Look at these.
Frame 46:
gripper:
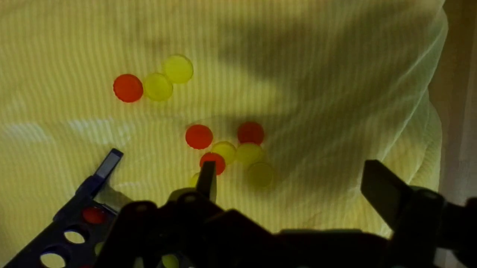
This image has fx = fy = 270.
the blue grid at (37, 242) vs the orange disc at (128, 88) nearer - The blue grid
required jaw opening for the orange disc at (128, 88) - 3.4 cm
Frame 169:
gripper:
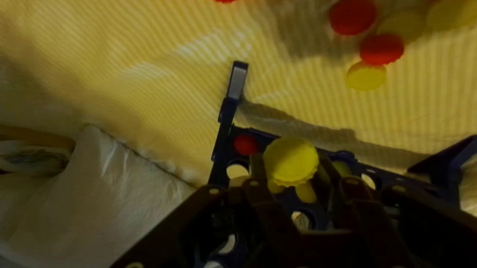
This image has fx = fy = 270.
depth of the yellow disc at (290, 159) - 14.7 cm
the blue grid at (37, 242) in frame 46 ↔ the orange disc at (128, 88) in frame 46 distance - 17.2 cm
